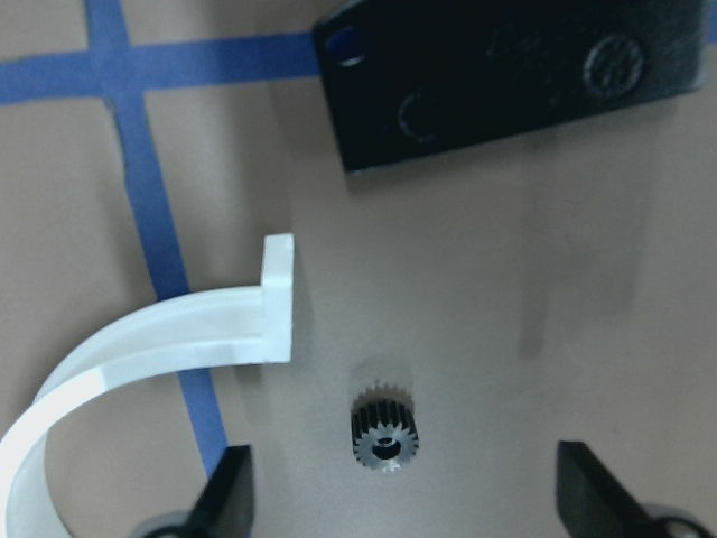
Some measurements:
Along the viewing direction, how far away is the gear at <382, 425>? 161 mm from the camera.
Jaw opening for the gear at <382, 425>? I'd say 20 mm.
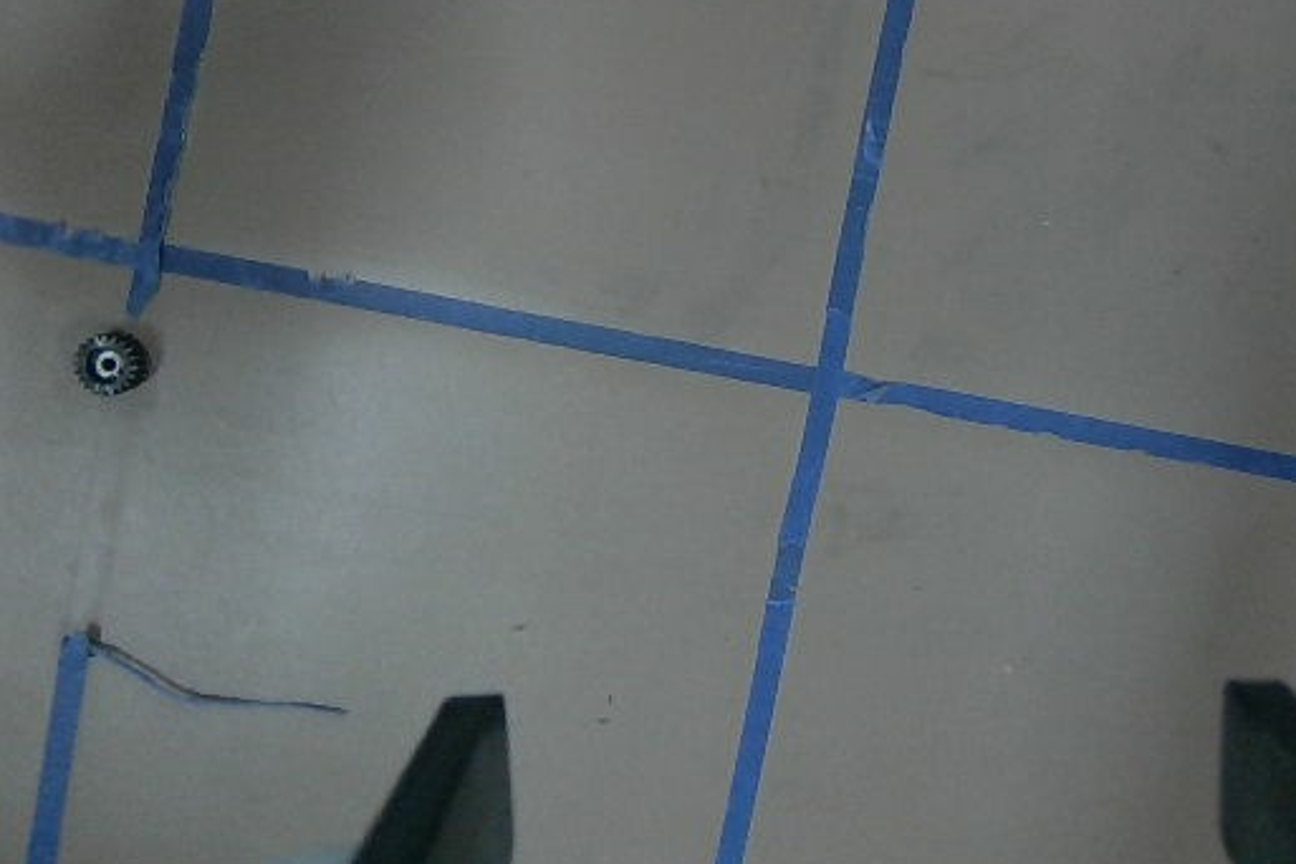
Along the viewing direction, how far away is the gear at <112, 360>? 415 mm from the camera.
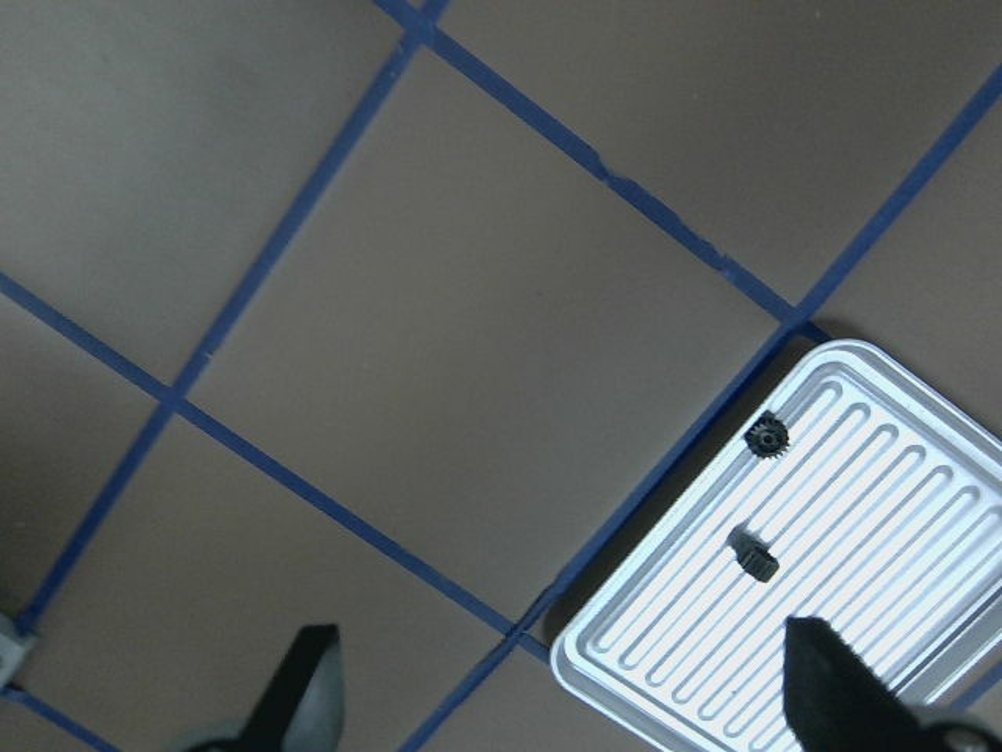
Along the viewing direction, how far away is the gear at <767, 437>? 382 mm from the camera.
